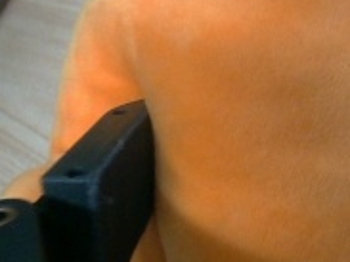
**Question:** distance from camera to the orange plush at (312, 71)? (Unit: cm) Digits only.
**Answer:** 8.5

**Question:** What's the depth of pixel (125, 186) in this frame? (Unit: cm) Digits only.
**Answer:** 8.0

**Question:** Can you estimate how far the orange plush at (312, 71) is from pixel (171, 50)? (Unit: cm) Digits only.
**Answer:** 3.2

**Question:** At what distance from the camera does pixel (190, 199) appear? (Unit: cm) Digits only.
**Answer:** 9.0

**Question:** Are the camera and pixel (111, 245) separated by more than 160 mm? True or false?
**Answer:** False.

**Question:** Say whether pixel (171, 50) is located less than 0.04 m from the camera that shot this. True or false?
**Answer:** False.

